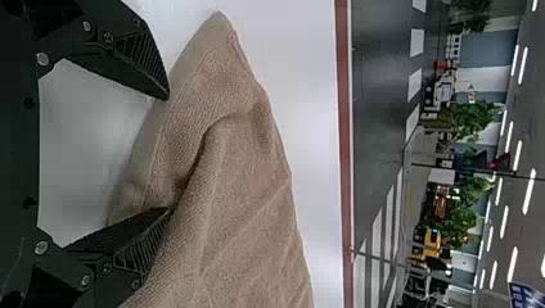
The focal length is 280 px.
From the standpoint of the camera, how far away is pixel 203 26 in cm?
22.3

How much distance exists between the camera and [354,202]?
136.30 inches

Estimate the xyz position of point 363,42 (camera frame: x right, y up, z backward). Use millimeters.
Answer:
(1022, 1245, -3132)

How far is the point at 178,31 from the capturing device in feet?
0.679

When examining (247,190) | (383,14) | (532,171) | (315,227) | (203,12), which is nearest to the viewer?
(203,12)

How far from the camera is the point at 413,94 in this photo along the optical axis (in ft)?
21.375

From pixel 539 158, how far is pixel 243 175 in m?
9.339

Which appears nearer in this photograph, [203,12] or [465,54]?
[203,12]

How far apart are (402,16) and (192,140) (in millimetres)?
5679

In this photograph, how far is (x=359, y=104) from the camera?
3237 mm

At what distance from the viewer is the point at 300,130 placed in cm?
37.6

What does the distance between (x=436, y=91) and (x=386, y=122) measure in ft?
17.158

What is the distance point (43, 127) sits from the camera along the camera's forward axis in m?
0.146

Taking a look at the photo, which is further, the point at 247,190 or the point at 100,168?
the point at 247,190

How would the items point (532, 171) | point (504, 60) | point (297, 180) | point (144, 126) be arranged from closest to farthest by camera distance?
point (144, 126) → point (297, 180) → point (532, 171) → point (504, 60)

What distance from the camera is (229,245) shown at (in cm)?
26.1

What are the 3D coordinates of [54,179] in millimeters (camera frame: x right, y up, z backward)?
(-121, -15, -152)

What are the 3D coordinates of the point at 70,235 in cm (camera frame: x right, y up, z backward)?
(-11.8, -4.8, -16.1)

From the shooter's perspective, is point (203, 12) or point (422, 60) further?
point (422, 60)

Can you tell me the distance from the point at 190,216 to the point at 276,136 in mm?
136

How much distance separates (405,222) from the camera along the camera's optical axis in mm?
7215

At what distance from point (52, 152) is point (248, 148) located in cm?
15.5

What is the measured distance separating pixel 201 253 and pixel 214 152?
80 mm
